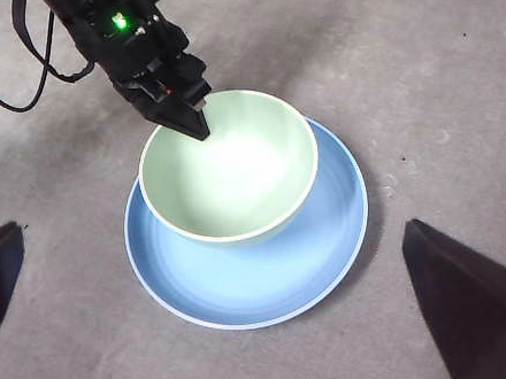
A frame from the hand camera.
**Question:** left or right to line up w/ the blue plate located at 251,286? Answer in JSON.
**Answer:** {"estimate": "right"}

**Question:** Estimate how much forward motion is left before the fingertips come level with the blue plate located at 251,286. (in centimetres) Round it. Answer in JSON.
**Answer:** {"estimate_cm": 22}

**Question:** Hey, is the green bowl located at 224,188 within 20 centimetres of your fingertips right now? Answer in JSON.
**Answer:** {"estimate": false}

